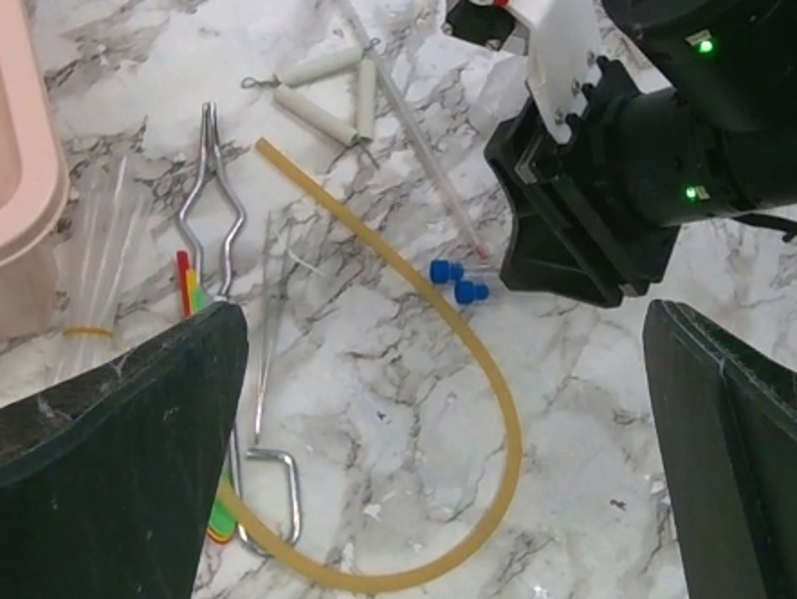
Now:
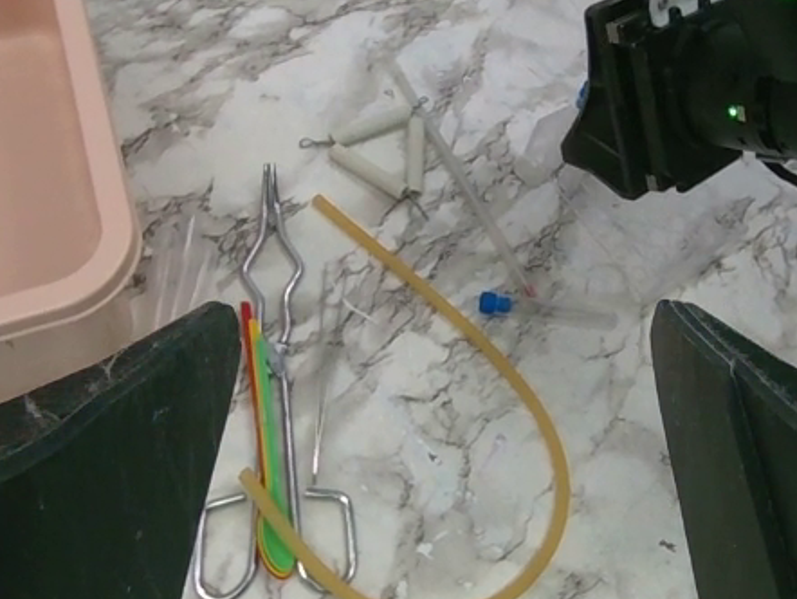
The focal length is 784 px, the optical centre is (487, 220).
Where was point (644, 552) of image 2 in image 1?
[595, 511]
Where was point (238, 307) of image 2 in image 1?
[175, 256]
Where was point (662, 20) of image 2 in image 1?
moved
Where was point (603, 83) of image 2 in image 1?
moved
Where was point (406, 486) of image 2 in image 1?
[353, 445]
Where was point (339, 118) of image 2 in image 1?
[285, 57]
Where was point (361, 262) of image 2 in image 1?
[307, 211]
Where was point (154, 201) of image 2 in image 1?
[80, 140]
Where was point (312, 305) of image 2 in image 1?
[255, 256]
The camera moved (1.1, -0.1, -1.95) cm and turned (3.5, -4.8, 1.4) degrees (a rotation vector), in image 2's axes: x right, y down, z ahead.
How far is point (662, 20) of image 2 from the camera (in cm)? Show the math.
Same point in image 1: it moved, so can't triangulate
Depth ≈ 34.8 cm
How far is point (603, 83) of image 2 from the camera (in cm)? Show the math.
Same point in image 1: it moved, so can't triangulate
Depth ≈ 38.7 cm
